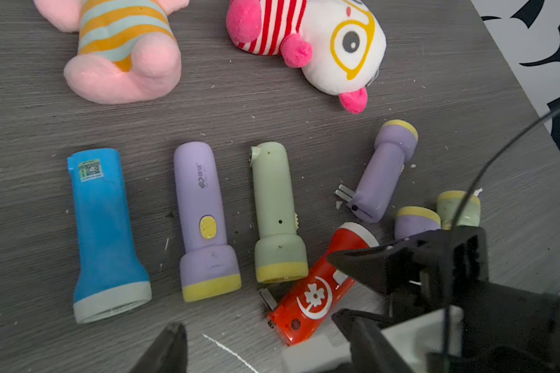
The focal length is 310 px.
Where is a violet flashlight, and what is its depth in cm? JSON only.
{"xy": [209, 262], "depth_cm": 22.2}
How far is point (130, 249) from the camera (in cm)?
21.7
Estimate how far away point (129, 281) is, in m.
0.200
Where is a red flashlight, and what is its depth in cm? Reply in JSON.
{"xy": [306, 304], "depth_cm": 24.6}
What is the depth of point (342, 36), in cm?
32.5
